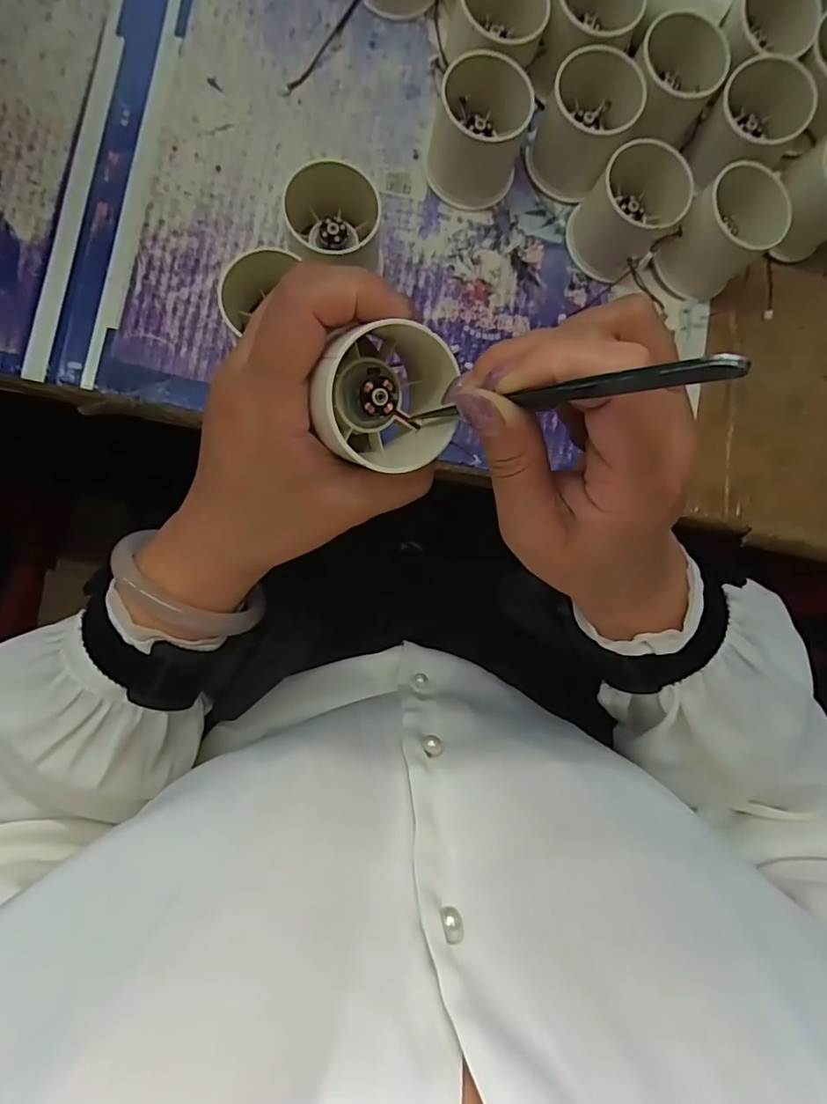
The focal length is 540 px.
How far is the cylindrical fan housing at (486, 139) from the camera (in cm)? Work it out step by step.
Edges: (497, 52), (459, 209)
Actual size: about 9.4 cm
Size in pixels = sqrt((497 - 459)^2 + (209 - 52)^2) = 162 px
Depth = focal length * actual size / size in pixels = 540 * 9.4 / 162 = 31.3 cm
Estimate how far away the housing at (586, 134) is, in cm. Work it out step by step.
Edges: (620, 50), (547, 195)
Actual size: about 9.6 cm
Size in pixels = sqrt((620 - 547)^2 + (195 - 50)^2) = 162 px
Depth = focal length * actual size / size in pixels = 540 * 9.6 / 162 = 32.0 cm
